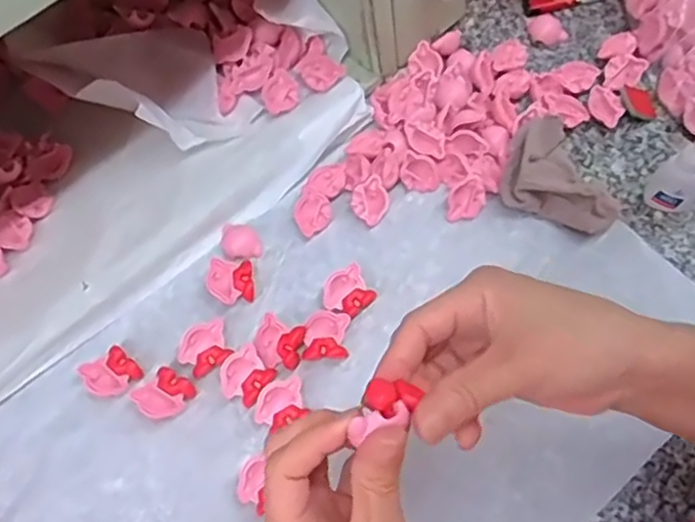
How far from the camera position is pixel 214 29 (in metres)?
0.557

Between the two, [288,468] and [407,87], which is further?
[407,87]

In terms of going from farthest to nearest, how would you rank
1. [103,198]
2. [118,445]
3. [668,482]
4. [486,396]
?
[103,198] > [118,445] > [668,482] > [486,396]

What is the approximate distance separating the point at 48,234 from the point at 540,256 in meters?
0.377

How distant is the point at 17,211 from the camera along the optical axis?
51.4 cm

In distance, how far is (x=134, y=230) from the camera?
1.675 feet

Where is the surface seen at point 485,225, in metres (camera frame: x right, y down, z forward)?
(0.106, -0.027, 0.507)

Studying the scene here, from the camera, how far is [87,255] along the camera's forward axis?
50.6 cm

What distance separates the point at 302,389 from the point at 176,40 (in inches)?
11.88

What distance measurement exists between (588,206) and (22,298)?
423 mm

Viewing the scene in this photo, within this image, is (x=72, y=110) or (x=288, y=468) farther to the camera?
(x=72, y=110)

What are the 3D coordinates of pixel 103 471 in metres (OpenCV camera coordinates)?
(-0.166, 0.143, 0.463)

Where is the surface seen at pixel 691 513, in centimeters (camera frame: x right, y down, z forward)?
(21.7, 15.9, 41.1)

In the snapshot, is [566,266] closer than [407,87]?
Yes

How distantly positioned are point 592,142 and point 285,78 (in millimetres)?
254

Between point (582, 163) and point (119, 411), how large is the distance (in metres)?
0.396

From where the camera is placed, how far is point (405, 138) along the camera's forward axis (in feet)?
1.700

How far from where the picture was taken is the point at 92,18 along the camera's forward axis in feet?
1.876

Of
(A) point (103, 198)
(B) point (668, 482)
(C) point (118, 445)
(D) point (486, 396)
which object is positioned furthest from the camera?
(A) point (103, 198)

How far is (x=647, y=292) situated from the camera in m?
0.478

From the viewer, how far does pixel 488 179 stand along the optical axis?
0.506 m

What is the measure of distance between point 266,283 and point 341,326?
0.245 feet

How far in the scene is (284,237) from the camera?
53.0 cm
